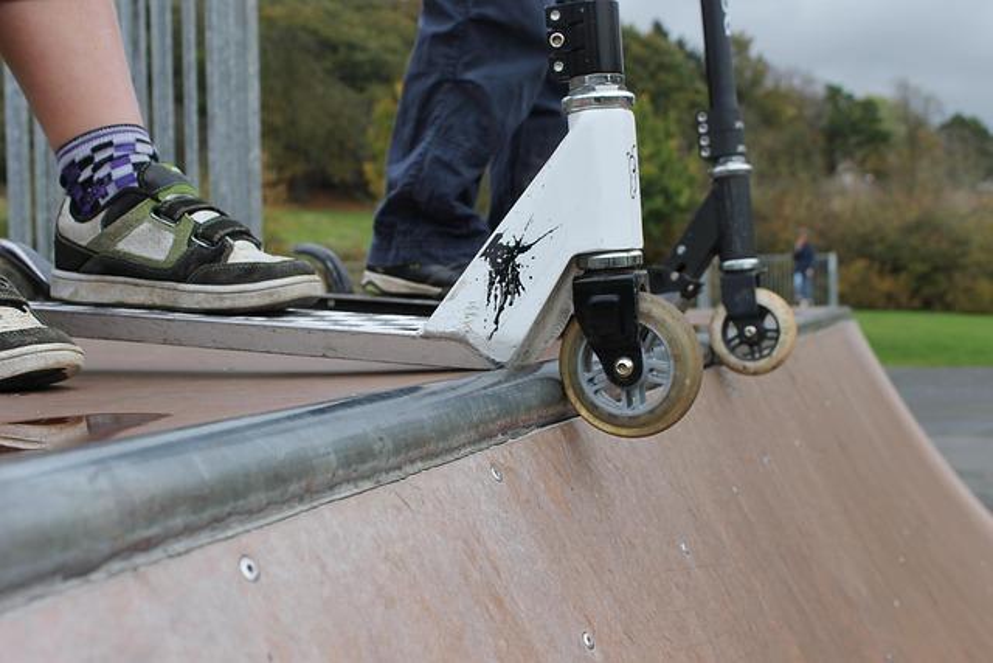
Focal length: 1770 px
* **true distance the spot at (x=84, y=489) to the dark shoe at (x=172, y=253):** 2.0 feet
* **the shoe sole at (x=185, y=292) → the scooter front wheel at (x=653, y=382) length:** 1.4 feet
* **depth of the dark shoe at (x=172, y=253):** 4.9 feet
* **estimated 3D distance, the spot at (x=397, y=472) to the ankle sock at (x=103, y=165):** 1.8 feet
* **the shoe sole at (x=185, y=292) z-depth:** 4.9 feet
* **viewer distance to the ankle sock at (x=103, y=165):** 5.0 feet
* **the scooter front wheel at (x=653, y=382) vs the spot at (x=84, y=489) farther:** the scooter front wheel at (x=653, y=382)
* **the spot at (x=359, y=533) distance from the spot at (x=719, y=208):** 3.3 feet
